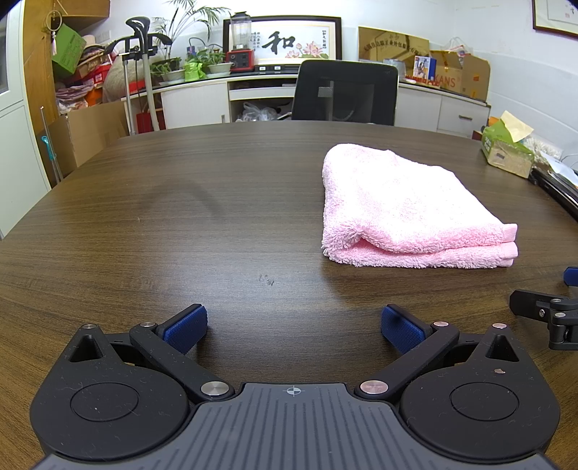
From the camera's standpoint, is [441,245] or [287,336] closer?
[287,336]

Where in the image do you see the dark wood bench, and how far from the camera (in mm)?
[181,217], 244 mm

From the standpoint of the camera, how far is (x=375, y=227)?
176 mm

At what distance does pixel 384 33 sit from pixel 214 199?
213.2 cm

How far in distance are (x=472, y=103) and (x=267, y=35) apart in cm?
152.0

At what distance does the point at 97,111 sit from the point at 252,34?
4.018 feet

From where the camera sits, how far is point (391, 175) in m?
0.26

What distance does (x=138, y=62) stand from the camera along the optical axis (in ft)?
3.63

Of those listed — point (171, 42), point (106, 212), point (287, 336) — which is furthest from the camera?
point (171, 42)

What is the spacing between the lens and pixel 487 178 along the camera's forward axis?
1.145 feet

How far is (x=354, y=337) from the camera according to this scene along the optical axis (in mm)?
146

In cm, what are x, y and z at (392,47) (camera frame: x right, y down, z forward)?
(75.0, -151.8, 155.9)

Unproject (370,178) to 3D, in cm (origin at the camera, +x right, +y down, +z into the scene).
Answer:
(7.2, -6.5, 24.9)

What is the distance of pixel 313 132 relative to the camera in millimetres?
465

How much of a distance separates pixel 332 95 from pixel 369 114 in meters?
0.18

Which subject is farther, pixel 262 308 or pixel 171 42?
pixel 171 42

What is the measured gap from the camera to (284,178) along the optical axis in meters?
0.31

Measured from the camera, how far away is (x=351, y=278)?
183 millimetres
